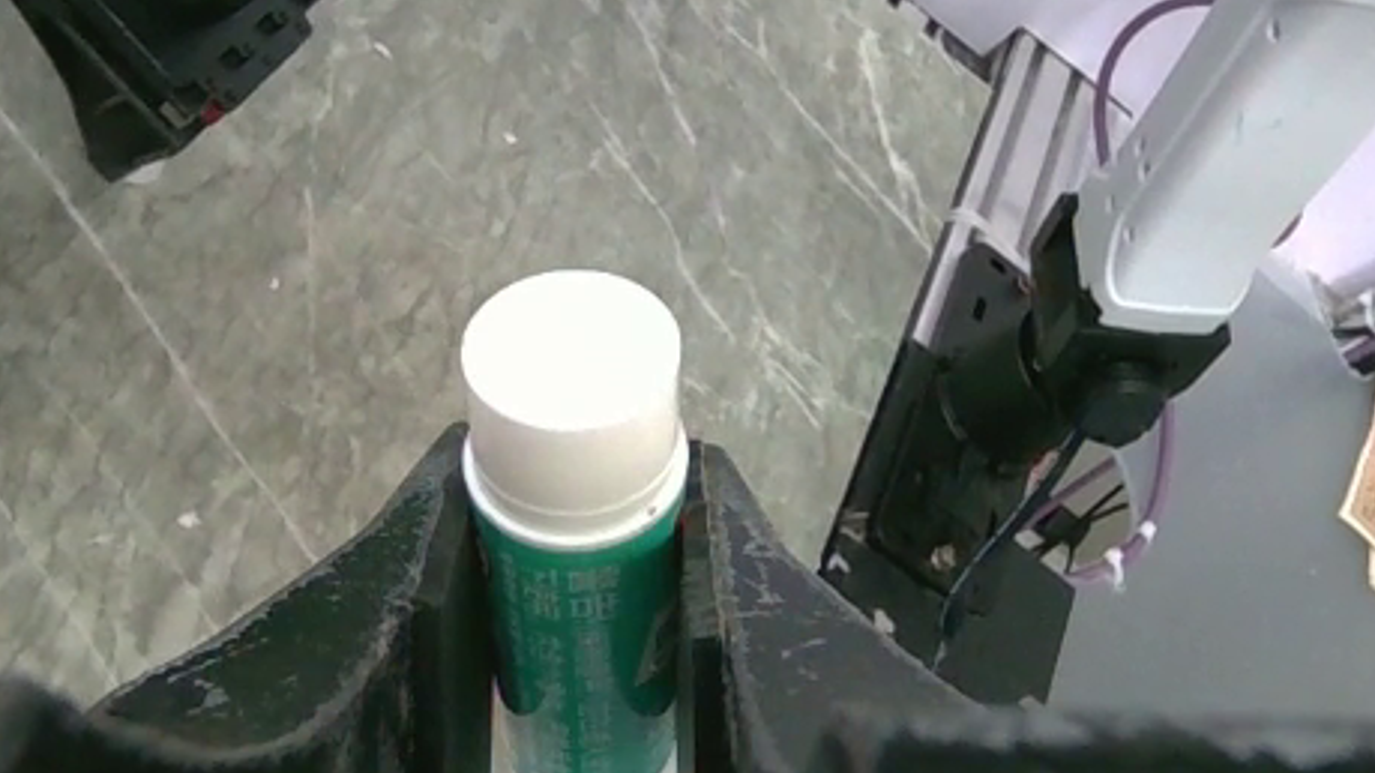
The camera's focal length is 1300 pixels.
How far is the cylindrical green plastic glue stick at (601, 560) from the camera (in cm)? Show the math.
Real size ≈ 1.6 cm
Opposite edges: (486, 564), (677, 558)
Size in pixels = √((677 − 486)² + (564 − 558)²) = 191 px
Distance from the camera = focal length × real size ÷ size in pixels = 1300 × 1.6 ÷ 191 = 10.9 cm
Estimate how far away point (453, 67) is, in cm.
58.1
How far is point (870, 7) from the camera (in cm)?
75.0
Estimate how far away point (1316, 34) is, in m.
0.38
